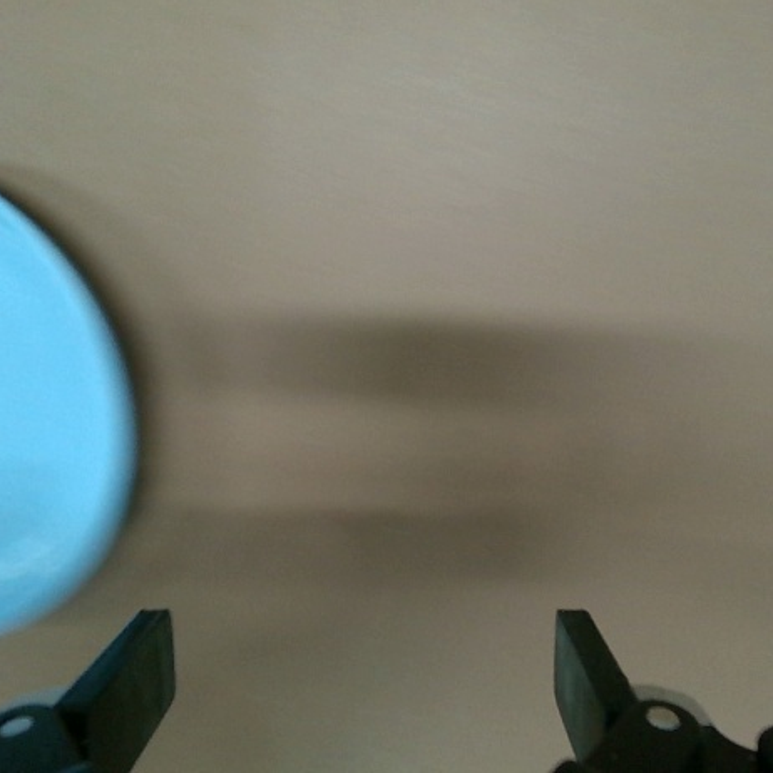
Prompt: Please tell me how far I should go up or down in the gripper's frame to center on the blue plate at [2, 437]. (Unit: centimetres)
Response: 3.1 centimeters up.

Prompt: Lateral shift needed to align the end effector with the blue plate at [2, 437], in centimetres?
Response: 15.1 centimeters left.

Prompt: Along the tool's pointing axis, how far past the tip is the blue plate at [2, 437], in centimetres?
Response: 9.5 centimeters.

